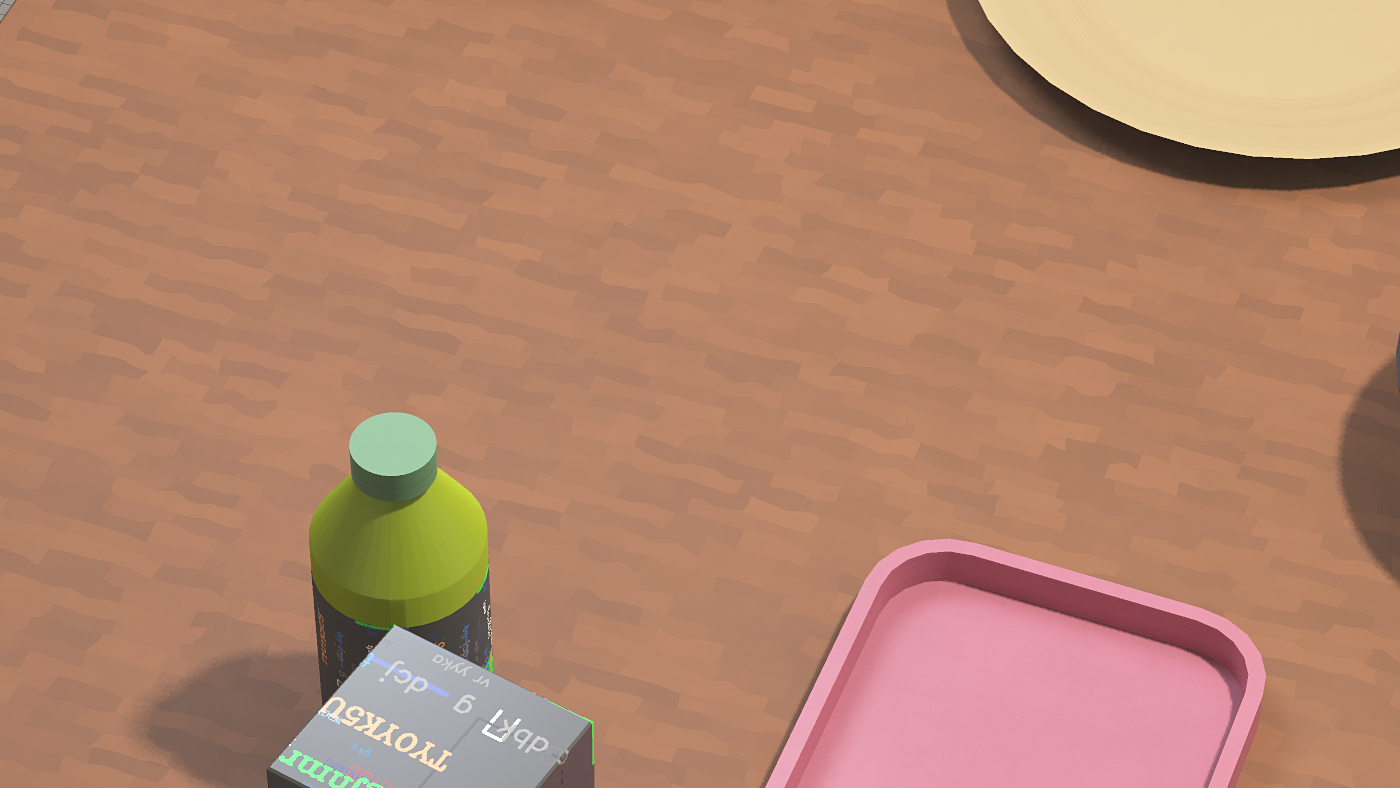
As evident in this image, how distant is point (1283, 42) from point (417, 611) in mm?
540

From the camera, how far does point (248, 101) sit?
1867 mm

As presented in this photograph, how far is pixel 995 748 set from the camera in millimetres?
1626

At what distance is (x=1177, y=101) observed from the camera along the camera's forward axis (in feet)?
6.094

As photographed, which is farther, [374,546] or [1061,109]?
[1061,109]

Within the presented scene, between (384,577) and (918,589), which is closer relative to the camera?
(384,577)

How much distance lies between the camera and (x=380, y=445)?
1.527 metres

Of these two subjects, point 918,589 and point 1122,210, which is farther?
point 1122,210

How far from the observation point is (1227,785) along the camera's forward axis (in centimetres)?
159.3

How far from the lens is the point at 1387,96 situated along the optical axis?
6.114 ft

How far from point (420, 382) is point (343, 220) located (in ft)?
0.322

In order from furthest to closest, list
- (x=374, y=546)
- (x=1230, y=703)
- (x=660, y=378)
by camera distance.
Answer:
(x=660, y=378), (x=1230, y=703), (x=374, y=546)

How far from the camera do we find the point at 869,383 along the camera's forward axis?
1757 mm

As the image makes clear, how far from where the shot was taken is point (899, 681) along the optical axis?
1647 mm

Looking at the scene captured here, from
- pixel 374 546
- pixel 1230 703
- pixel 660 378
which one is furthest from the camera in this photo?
pixel 660 378

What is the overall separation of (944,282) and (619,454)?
0.162 meters

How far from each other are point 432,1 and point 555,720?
60.2 cm

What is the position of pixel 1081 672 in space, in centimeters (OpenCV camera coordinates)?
(14.2, 10.3, 165.1)

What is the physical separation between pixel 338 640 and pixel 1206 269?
43.0cm

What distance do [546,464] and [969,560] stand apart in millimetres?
173

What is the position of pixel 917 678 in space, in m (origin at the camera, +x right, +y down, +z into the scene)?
(0.081, 0.105, 1.648)

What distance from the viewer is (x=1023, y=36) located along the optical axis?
6.134 feet

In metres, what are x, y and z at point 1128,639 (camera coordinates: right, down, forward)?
(0.160, 0.092, 1.662)
